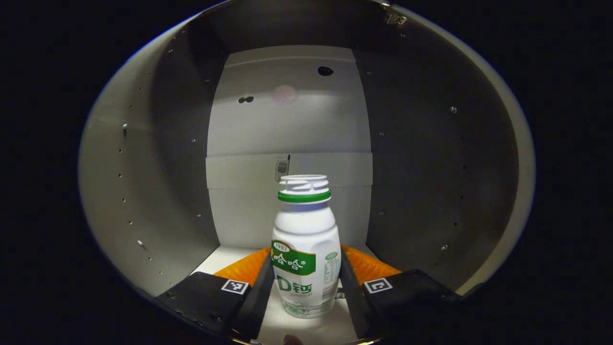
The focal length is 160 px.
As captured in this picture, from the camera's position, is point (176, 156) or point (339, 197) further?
point (339, 197)

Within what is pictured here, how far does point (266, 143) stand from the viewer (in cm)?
30.1

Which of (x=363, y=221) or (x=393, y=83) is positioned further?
(x=363, y=221)

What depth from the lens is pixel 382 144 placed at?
256 millimetres

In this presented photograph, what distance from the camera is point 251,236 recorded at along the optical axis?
311 millimetres

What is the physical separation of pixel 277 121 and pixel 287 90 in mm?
93

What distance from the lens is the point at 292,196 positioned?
0.10m

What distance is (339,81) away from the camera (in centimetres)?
30.3

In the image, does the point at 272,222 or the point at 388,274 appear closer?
the point at 388,274

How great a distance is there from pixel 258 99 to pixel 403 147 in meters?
0.31

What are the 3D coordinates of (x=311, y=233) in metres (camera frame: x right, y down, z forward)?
(0.004, 0.043, 0.093)

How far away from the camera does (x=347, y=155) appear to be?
0.30m

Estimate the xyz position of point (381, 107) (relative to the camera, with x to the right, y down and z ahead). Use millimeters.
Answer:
(144, -145, 238)

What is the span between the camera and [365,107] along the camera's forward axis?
30.7 centimetres

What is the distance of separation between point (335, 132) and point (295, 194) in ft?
0.82

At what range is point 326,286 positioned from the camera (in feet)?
0.31

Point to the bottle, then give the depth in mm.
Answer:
(305, 258), 89 mm

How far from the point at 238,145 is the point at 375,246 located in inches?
14.81

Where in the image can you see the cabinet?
[143,191]
